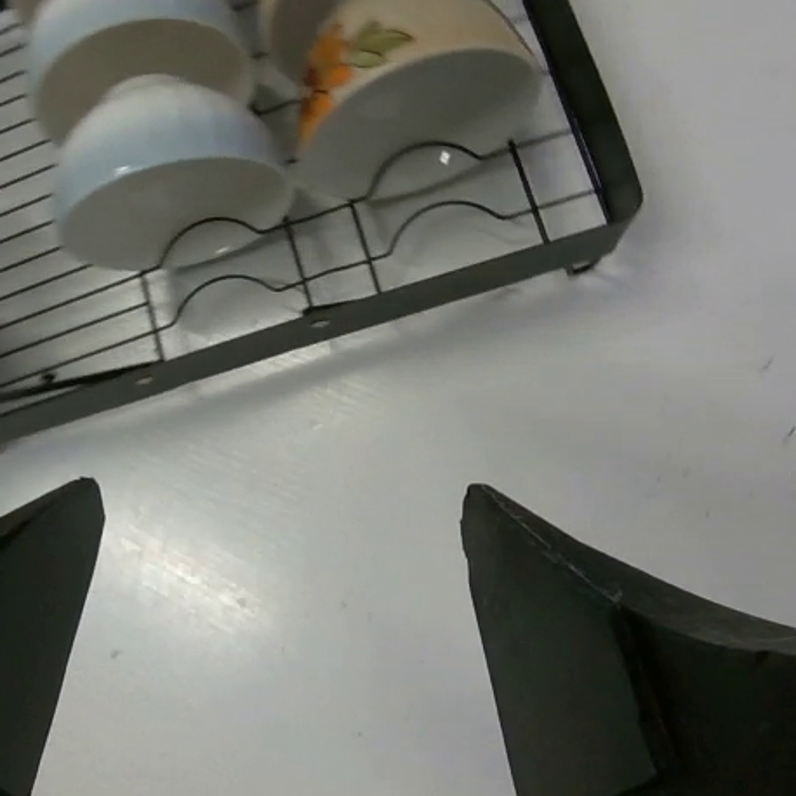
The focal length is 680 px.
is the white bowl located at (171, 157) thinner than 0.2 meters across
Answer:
Yes.
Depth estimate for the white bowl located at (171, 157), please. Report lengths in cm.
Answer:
28.6 centimeters.
